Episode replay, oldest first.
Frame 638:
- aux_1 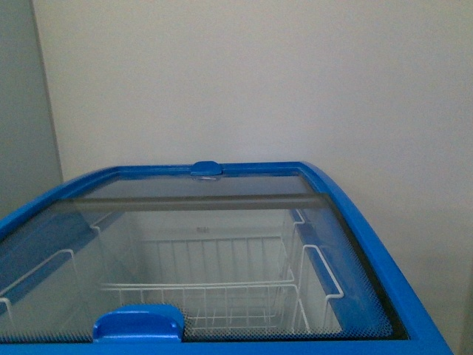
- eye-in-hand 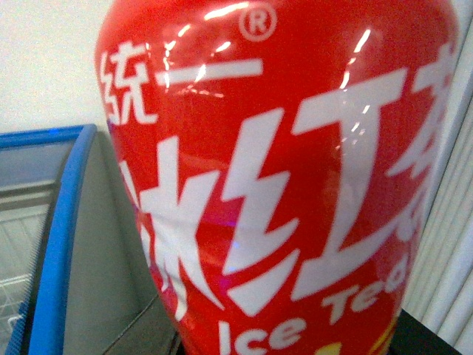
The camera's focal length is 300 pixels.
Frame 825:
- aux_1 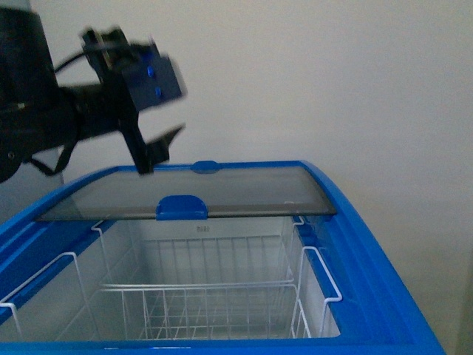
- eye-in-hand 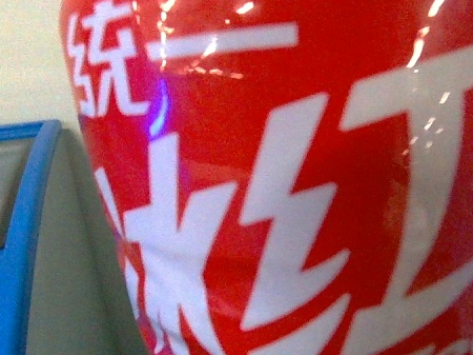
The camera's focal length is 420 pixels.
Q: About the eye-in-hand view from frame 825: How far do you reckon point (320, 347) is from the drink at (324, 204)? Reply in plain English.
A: It's about 0.9 inches.
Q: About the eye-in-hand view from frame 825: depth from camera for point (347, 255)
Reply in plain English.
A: 2.3 inches, roughly.
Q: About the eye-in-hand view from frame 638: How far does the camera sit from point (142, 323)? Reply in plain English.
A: The depth is 2.6 inches.
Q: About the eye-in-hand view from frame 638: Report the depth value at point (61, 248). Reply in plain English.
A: Somewhere near 15.1 inches.
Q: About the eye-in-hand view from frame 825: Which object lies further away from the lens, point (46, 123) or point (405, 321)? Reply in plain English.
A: The farther one is point (46, 123).
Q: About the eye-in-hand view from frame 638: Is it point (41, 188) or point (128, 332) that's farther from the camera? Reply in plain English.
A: Point (41, 188) is farther.
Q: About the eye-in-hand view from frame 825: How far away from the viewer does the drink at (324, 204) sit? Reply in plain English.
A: Somewhere near 2.3 inches.
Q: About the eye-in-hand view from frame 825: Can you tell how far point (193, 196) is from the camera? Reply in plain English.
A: Approximately 2.5 inches.
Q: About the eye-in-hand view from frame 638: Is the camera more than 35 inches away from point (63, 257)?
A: no
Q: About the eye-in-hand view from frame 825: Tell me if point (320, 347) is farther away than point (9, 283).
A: no
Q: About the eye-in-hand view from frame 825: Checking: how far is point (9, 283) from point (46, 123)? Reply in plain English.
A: I'd say 16.5 inches.
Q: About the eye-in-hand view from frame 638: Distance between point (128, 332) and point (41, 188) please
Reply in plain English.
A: That's roughly 21.6 inches.
